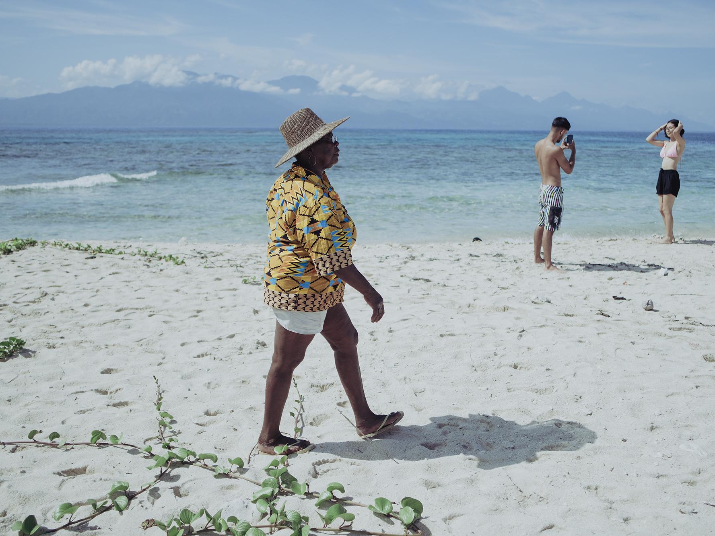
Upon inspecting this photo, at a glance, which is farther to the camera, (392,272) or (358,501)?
(392,272)

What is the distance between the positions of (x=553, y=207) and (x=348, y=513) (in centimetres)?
586

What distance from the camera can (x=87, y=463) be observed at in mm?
2826

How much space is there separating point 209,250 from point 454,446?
661 cm

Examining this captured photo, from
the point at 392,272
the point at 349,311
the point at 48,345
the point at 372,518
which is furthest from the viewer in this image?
the point at 392,272

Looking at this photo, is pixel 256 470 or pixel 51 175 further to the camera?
pixel 51 175

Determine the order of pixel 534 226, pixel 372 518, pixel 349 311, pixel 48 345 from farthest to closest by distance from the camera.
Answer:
pixel 534 226 > pixel 349 311 > pixel 48 345 > pixel 372 518

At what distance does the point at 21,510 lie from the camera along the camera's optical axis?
2427 mm

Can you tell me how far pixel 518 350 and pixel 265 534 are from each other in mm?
2661

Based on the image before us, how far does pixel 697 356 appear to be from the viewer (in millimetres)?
3968

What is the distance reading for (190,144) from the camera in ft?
151

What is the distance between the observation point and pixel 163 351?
441 cm

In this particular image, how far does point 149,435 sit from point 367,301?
165cm

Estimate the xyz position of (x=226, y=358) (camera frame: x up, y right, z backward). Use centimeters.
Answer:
(-75, -108, -432)

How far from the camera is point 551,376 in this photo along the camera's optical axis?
12.4 feet

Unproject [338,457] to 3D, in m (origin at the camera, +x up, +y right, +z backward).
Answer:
(-1.08, -0.10, -2.94)

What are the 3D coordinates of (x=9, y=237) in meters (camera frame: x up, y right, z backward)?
(0.62, -7.11, -10.77)

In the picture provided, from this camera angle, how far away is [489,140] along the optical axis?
6459 centimetres

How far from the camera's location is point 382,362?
13.7 feet

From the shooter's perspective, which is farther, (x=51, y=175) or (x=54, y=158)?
(x=54, y=158)

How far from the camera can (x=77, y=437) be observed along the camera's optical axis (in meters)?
3.11

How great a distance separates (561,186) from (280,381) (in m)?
5.64

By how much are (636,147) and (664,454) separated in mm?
59387
